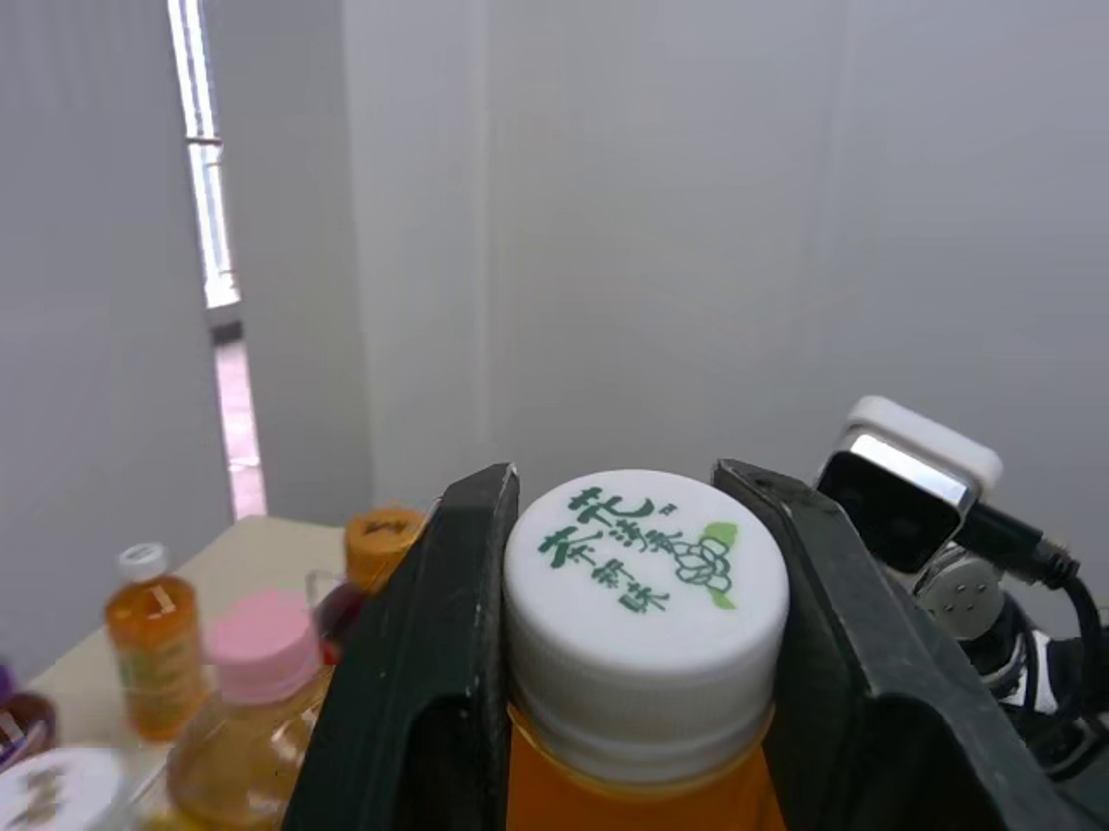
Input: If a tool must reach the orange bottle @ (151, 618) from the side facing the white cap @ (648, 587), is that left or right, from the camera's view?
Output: right
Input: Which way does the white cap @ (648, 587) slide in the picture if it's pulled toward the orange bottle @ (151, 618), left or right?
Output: left
